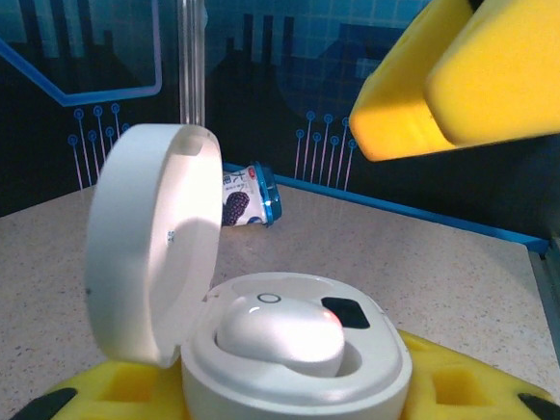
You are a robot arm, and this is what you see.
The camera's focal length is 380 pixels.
Between the spot at (13, 96) and the spot at (521, 389), the one lying at greater depth is the spot at (13, 96).
Between the spot at (305, 0) and the spot at (493, 380), the one lying at greater depth is the spot at (305, 0).
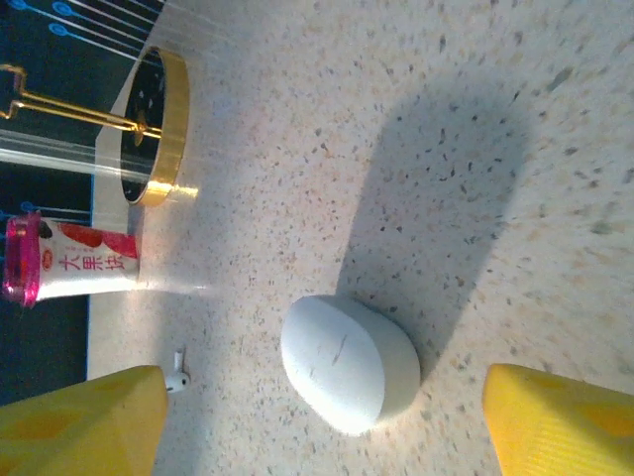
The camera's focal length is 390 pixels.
Between the spot at (204, 153) and the spot at (103, 209), the one lying at greater depth is the spot at (103, 209).
Between the spot at (101, 381) and the spot at (366, 186), the one lying at greater depth is the spot at (366, 186).
